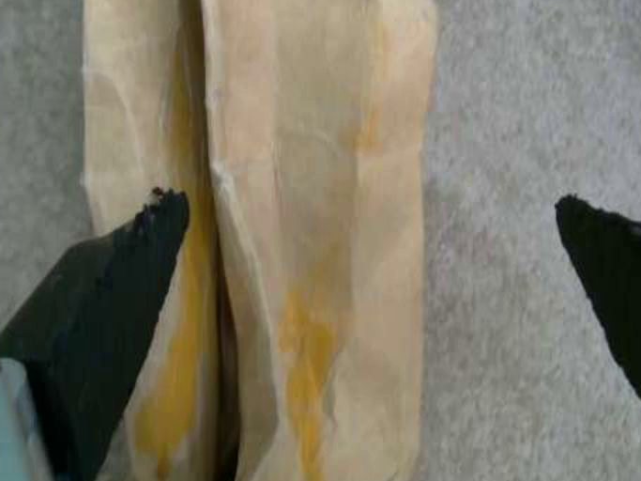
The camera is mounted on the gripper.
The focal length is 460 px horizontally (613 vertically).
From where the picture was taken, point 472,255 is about 9 inches away.
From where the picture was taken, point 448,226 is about 9 inches away.
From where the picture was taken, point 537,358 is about 10 inches away.
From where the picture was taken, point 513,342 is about 9 inches away.
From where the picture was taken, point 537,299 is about 10 inches away.
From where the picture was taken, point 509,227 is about 10 inches away.
